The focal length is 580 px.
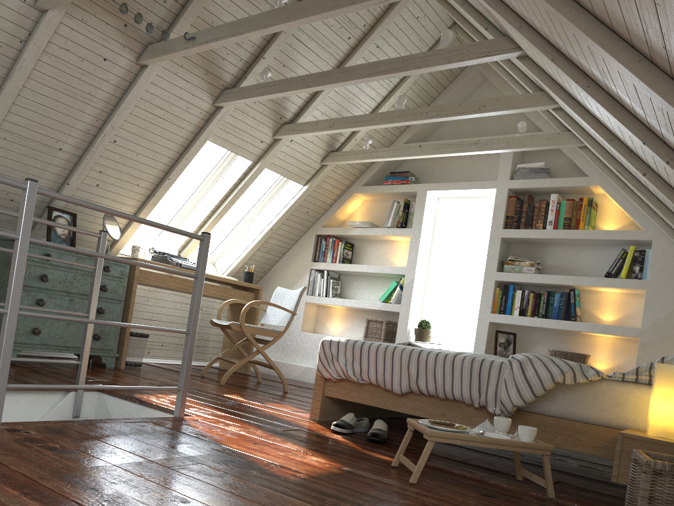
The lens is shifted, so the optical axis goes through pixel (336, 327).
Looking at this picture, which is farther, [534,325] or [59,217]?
[534,325]

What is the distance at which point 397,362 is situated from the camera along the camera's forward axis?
107 inches

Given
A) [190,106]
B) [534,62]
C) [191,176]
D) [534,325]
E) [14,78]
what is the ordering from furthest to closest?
[191,176] → [534,325] → [190,106] → [14,78] → [534,62]

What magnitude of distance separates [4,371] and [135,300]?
296 cm

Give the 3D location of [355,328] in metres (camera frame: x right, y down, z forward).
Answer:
(0.17, 0.00, 5.39)

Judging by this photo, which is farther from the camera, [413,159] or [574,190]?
[413,159]

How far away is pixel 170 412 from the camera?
8.99ft

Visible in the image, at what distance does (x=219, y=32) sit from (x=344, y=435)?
2147 millimetres

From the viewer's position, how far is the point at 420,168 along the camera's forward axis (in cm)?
515

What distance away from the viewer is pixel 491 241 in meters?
4.49

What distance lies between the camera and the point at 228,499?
148 centimetres

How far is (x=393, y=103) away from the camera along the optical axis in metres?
4.70

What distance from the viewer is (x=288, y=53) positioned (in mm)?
3846

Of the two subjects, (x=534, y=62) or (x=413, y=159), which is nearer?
(x=534, y=62)

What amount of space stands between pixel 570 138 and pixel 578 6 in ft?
8.26

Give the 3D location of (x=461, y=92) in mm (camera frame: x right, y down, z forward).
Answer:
(1047, -1977, 4858)

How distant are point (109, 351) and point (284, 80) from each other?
2.16 metres

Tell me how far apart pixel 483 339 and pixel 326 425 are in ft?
6.48

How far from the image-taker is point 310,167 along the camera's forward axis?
4.86 metres

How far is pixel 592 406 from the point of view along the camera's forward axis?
2.27 metres

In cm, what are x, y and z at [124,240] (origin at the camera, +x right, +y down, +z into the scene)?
(-164, -68, 448)

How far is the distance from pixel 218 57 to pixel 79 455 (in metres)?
2.84

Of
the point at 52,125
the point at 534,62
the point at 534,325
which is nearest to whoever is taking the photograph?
the point at 534,62
